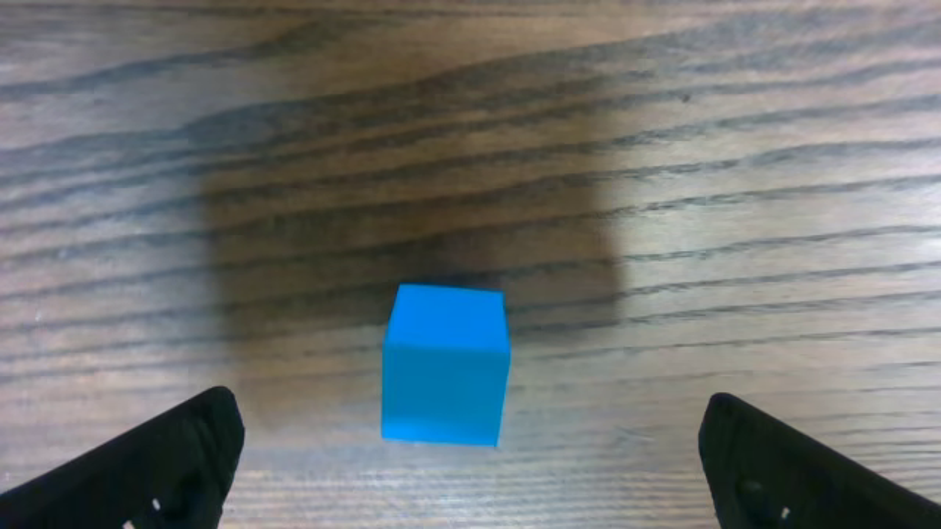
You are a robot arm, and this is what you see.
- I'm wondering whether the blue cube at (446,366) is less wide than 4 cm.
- yep
